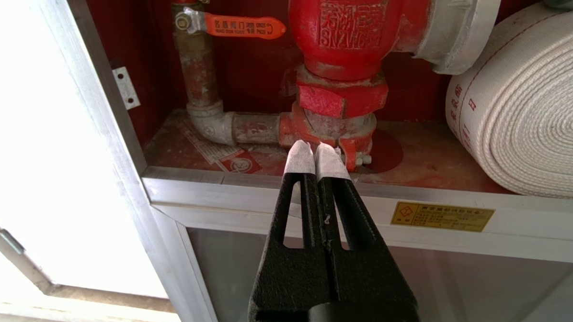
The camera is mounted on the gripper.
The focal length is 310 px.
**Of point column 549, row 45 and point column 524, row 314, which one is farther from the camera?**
point column 524, row 314

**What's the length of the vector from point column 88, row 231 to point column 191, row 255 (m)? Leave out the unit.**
0.573

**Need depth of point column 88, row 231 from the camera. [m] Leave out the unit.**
0.825

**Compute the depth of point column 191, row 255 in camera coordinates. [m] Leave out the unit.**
0.423

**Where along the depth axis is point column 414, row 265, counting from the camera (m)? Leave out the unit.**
0.374

